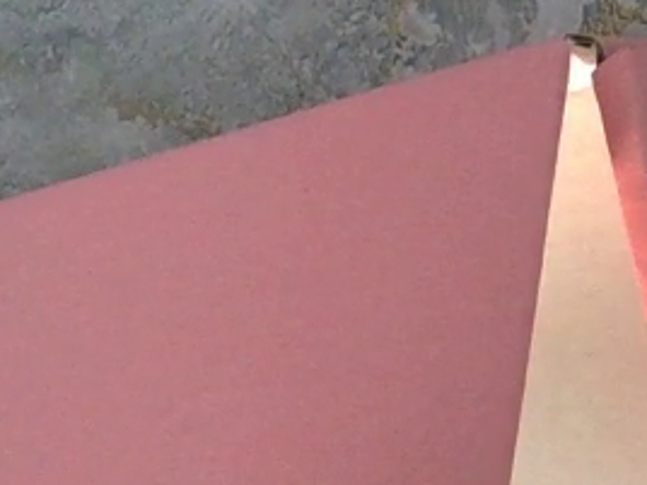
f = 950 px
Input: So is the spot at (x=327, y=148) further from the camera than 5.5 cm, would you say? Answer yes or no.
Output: yes
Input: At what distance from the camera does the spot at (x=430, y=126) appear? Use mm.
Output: ~108 mm
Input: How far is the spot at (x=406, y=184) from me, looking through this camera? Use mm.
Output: ~106 mm
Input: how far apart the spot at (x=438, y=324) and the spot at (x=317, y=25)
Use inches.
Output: ~3.2 in
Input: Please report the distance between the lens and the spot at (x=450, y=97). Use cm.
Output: ~10.8 cm
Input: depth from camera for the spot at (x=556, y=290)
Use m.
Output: ~0.125 m
